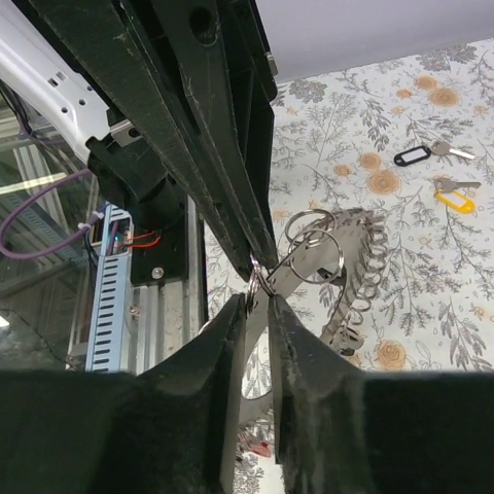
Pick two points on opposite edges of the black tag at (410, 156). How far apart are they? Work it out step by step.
Physical size ≈ 4.8 cm
Endpoints: (394, 162), (429, 150)
Size in pixels = sqrt((429 - 394)^2 + (162 - 150)^2) = 37 px
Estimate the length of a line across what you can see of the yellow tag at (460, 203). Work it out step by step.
Physical size ≈ 4.4 cm
Endpoints: (438, 192), (473, 210)
Size in pixels = sqrt((473 - 438)^2 + (210 - 192)^2) = 39 px
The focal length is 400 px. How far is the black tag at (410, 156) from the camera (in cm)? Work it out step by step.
Depth = focal length * physical size / size in pixels = 400 * 4.8 / 37 = 51.9 cm
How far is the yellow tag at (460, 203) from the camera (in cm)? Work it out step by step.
Depth = focal length * physical size / size in pixels = 400 * 4.4 / 39 = 45.1 cm
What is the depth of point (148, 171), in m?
0.419
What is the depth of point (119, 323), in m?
0.458
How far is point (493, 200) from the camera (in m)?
0.463
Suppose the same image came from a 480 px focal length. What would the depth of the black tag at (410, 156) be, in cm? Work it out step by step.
Depth = focal length * physical size / size in pixels = 480 * 4.8 / 37 = 62.3 cm
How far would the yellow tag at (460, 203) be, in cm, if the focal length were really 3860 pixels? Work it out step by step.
Depth = focal length * physical size / size in pixels = 3860 * 4.4 / 39 = 435.5 cm
